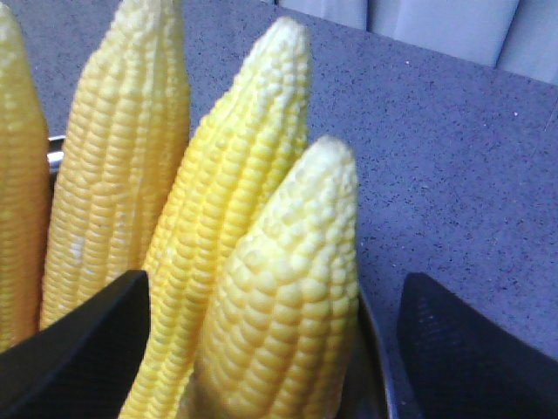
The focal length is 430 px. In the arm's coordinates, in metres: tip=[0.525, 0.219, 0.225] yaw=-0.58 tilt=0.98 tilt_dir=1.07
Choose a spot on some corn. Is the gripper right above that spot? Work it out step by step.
Corn: pixel (128, 124)
Spot straight below the gripper: (279, 304)
Error right in the picture ≈ -0.050 m
Error up in the picture ≈ 0.059 m
Picture right, in the arm's axes = (cos(yaw), sin(yaw)) = (cos(-0.58), sin(-0.58)) = (0.836, -0.548)
Picture up, in the arm's axes = (-sin(yaw), cos(yaw)) = (0.548, 0.836)
Move = error right · picture right + error up · picture up = -0.050 · (0.836, -0.548) + 0.059 · (0.548, 0.836) = (-0.009, 0.077) m
Goal = tip + move = (0.525, 0.219) + (-0.009, 0.077) = (0.516, 0.296) m
Distance to move = √((-0.009)² + 0.077²) = 0.078 m
Lined up (within 0.02 m)? 0.078 ≥ 0.02, so no
